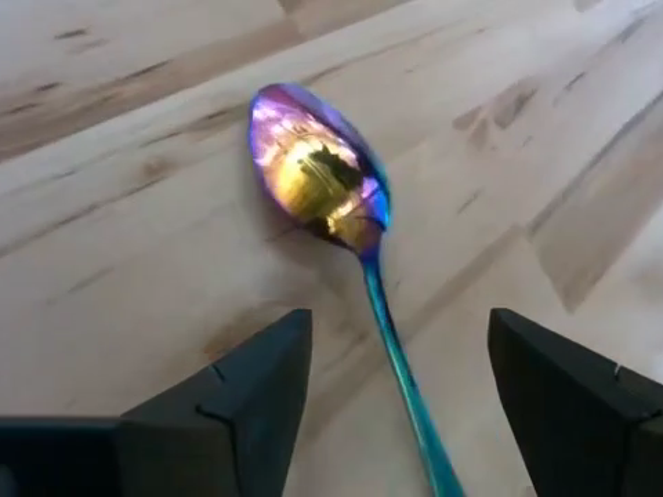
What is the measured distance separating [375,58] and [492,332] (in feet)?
0.31

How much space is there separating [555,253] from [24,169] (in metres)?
0.17

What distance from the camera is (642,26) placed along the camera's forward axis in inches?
8.40

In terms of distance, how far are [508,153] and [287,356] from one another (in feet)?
0.40

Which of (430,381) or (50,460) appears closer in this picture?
(50,460)

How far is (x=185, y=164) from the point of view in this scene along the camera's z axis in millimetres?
114

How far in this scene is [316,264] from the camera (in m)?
0.12

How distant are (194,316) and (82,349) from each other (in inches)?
0.93

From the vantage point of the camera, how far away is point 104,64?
4.33 inches

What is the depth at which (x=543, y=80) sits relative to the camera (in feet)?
0.58

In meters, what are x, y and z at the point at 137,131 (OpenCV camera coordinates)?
(-0.046, -0.028, 0.111)

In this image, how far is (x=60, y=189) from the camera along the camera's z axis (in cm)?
10.2

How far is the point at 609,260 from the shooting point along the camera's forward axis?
0.18 metres

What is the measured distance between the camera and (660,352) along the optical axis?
0.601 ft

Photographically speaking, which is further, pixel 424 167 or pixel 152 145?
pixel 424 167

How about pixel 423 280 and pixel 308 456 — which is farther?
pixel 423 280

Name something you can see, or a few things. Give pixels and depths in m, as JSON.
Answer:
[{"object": "slim spoon", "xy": [318, 164], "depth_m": 0.114}]

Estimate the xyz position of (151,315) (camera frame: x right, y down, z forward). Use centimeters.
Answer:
(-4.1, 1.5, 10.6)
